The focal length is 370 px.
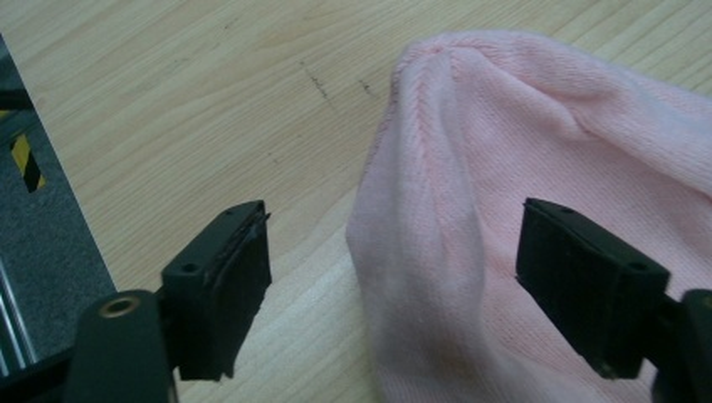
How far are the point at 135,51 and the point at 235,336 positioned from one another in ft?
0.754

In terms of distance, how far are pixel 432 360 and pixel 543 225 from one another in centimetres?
8.1

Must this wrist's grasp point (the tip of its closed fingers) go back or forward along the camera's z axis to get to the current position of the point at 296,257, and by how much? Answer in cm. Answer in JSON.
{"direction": "forward", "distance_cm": 6.6}

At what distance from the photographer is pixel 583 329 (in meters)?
0.077

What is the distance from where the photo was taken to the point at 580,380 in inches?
5.85

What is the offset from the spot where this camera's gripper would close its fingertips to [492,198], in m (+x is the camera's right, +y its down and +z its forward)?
(0.056, -0.009, 0.061)

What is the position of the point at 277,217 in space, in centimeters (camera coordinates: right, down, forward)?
(-4.0, 0.8, 18.7)

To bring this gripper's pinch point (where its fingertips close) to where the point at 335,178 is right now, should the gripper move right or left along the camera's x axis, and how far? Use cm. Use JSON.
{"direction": "left", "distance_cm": 2.1}

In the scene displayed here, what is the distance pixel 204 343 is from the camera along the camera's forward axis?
0.220ft

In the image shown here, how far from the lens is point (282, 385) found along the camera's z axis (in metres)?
0.165

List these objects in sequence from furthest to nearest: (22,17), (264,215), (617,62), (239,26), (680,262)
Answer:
(22,17) → (239,26) → (617,62) → (680,262) → (264,215)

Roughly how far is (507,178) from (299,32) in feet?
0.477

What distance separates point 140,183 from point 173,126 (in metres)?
0.038

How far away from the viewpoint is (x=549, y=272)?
8.9 centimetres

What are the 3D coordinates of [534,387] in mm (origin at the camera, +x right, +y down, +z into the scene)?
(71, 73, 143)

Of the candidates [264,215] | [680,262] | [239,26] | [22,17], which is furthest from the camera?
[22,17]

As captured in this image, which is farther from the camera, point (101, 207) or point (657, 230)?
point (101, 207)

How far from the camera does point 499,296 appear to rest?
16.2 cm

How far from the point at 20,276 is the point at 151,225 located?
1.076 meters

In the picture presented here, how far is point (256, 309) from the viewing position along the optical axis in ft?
0.296

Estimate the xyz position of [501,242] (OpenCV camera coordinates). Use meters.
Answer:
(0.067, 0.019, 0.168)

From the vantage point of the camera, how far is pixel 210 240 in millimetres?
77

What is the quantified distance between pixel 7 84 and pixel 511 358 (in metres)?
1.438

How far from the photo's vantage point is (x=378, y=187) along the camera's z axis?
0.174 metres

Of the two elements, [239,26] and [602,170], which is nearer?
[602,170]

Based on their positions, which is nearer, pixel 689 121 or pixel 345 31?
pixel 689 121

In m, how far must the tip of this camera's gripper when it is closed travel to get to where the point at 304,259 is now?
0.077
